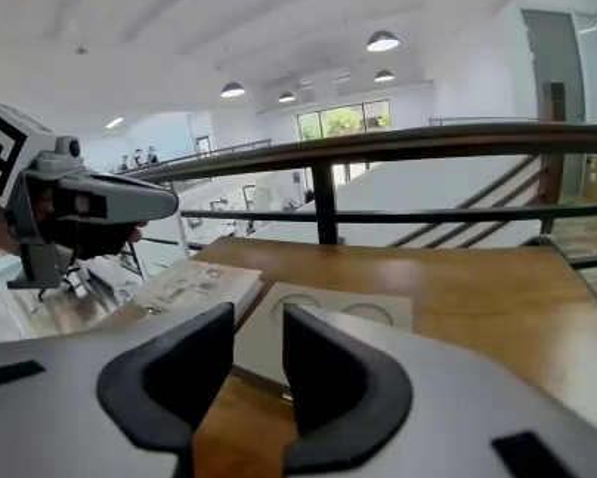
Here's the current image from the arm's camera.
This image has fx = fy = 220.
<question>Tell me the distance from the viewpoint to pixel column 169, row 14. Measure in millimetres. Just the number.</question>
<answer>2238</answer>
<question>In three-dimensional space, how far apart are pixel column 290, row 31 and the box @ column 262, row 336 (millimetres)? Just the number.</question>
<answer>5864</answer>
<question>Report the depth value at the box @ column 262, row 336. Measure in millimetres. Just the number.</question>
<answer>330</answer>
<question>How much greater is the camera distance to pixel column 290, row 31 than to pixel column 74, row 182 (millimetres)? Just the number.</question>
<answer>3624</answer>
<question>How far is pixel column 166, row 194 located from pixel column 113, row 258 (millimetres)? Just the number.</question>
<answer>1643</answer>
